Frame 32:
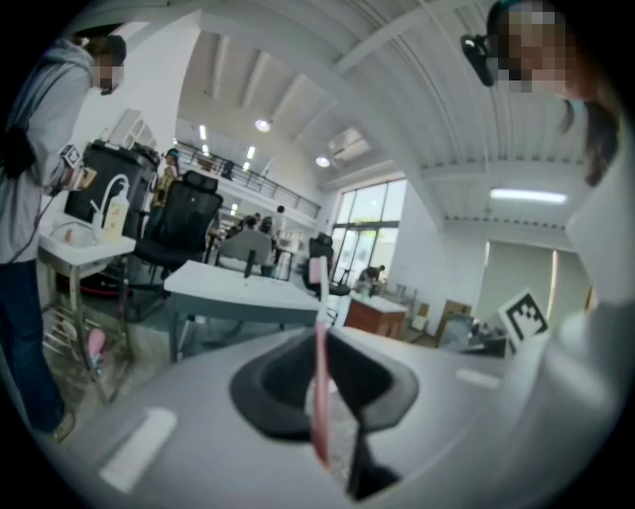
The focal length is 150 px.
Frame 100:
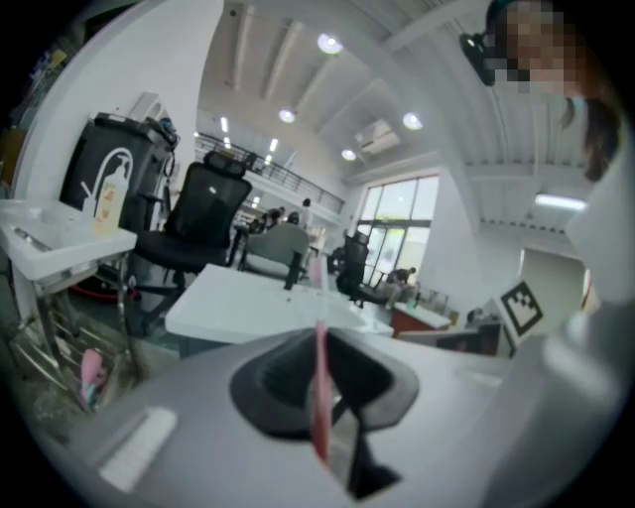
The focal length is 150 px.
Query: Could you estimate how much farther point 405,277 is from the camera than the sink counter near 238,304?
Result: 2.88m.
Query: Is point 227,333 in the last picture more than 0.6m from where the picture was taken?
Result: No.
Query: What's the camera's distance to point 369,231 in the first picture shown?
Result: 5.28m.
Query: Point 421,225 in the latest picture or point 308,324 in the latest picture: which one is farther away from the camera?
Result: Point 421,225 in the latest picture.
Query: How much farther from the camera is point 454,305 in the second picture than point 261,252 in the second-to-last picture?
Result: 1.38m.
